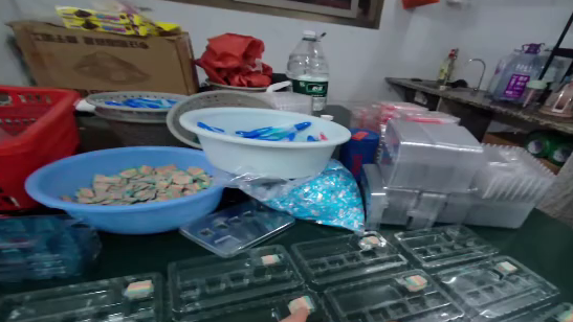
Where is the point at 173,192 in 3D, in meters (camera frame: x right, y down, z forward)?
(-0.183, 0.077, 0.613)

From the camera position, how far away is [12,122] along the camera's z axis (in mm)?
708

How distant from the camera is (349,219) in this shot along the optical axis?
550 millimetres

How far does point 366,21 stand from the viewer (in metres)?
2.226

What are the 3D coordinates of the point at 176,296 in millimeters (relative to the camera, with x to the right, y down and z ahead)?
(-128, 213, 392)

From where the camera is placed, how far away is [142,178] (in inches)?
26.27

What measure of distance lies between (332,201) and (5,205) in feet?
1.624

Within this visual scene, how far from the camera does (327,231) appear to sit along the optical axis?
0.541 m

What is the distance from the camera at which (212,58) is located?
1357mm

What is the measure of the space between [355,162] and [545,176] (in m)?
0.364

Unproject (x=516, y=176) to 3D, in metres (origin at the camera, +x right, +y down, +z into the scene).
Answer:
(0.365, 0.026, 0.469)

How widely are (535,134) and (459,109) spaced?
0.431 metres

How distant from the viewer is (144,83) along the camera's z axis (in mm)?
1265

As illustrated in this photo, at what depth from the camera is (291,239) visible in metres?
0.500

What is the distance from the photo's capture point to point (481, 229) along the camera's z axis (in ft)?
1.799
